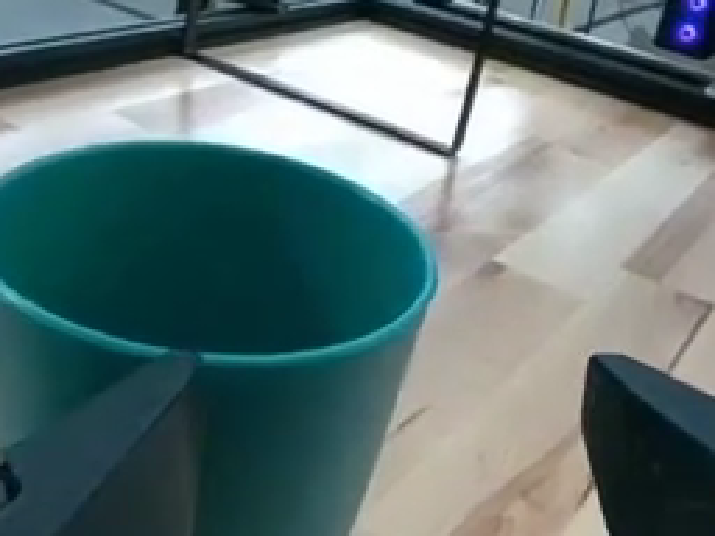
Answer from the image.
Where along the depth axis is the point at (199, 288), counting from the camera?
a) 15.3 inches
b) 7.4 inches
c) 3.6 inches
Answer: b
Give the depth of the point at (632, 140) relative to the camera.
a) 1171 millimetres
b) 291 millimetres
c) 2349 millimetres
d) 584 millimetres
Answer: d
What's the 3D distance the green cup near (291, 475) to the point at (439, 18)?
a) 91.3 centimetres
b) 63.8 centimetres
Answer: b
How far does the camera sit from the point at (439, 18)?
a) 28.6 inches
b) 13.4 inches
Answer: a
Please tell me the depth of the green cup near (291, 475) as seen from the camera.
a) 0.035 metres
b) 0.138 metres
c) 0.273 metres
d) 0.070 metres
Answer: b
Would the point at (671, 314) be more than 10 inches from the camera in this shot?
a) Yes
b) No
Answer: a
